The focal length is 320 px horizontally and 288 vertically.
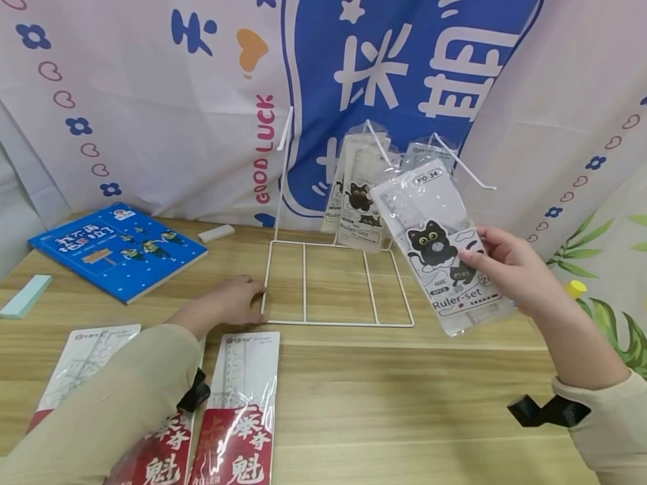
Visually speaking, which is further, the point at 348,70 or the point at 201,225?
the point at 201,225

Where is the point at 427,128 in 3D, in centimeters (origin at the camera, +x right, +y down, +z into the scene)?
(17.2, -20.9, 52.1)

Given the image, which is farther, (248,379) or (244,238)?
(244,238)

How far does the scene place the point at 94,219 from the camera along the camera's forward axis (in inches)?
24.34

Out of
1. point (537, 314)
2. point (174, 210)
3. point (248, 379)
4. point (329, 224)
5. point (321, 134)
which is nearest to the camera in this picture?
point (537, 314)

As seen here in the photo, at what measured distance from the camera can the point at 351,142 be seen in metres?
0.470

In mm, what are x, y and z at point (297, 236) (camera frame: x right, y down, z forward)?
(-52, -14, 668)

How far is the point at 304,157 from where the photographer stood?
0.577m

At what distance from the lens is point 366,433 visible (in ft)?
1.312

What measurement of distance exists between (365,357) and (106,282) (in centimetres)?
40.7

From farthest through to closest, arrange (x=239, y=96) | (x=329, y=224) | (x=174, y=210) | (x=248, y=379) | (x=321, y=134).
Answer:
1. (x=174, y=210)
2. (x=329, y=224)
3. (x=321, y=134)
4. (x=239, y=96)
5. (x=248, y=379)

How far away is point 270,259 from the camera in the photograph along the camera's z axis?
617 mm

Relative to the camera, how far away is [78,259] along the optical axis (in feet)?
1.785

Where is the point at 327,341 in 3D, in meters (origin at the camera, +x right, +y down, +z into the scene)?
(0.006, 0.168, 0.496)

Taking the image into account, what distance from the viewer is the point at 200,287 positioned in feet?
1.792

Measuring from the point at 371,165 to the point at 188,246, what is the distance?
14.09 inches

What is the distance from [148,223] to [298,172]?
29.5cm

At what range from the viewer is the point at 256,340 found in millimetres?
472

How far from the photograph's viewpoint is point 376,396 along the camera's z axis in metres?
0.438

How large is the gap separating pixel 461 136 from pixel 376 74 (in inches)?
6.94

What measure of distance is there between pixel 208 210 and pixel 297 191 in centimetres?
17.9

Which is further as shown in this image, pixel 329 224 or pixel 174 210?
pixel 174 210

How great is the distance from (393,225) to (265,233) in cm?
37.6
